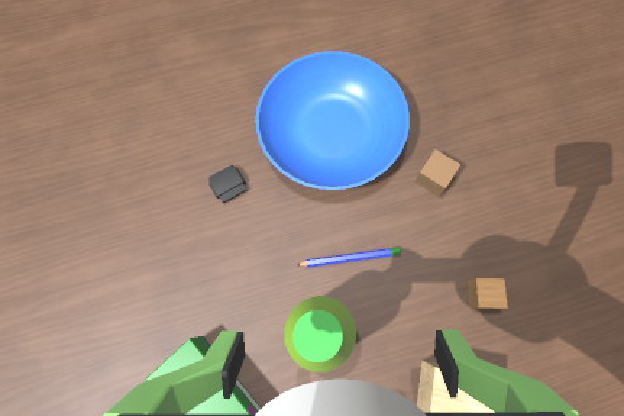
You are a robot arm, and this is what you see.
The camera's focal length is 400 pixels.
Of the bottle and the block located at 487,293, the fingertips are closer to the bottle.
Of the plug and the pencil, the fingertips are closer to the pencil.
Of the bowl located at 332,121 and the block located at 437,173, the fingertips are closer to the block.
